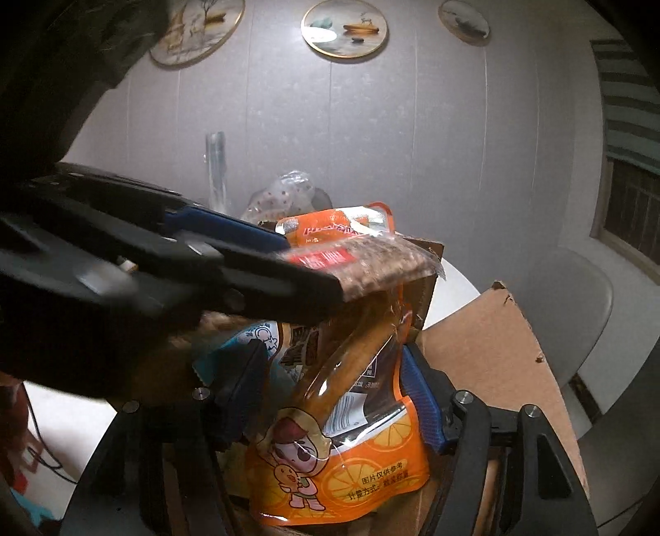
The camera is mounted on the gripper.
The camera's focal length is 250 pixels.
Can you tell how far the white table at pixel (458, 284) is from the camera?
It's about 478 mm away.

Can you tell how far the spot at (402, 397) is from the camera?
It's about 92 mm away.

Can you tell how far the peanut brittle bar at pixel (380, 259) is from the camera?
It's about 110 mm away.

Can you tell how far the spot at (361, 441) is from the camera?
It's about 81 mm away.

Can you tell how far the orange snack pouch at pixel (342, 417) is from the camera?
It's about 88 mm away.

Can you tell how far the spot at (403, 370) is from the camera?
It's about 99 mm away.

